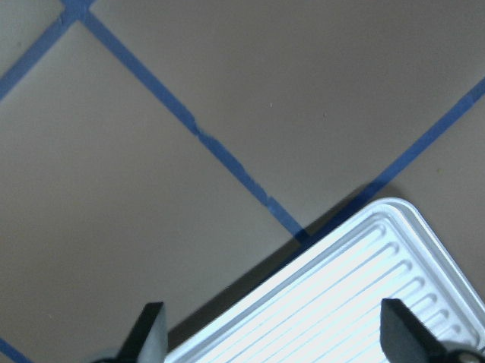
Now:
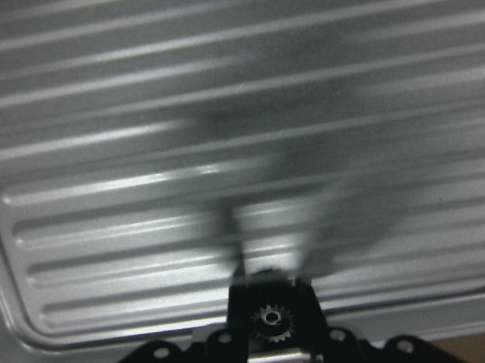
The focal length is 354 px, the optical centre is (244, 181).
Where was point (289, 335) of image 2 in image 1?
on the gripper
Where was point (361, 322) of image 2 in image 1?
out of view
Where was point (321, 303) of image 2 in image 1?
out of view
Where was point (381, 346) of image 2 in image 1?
on the gripper
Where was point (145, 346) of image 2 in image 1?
on the gripper
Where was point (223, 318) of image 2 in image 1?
out of view
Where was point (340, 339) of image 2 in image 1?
on the gripper
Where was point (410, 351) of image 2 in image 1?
on the gripper
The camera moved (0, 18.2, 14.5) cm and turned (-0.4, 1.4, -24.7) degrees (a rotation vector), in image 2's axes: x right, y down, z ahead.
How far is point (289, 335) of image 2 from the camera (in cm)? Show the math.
Same point in image 1: it moves with the camera, so can't triangulate
Depth by eye ≈ 12.4 cm
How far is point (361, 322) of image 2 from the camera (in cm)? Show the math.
Same point in image 1: out of view, so can't triangulate
Depth by eye ≈ 17.8 cm
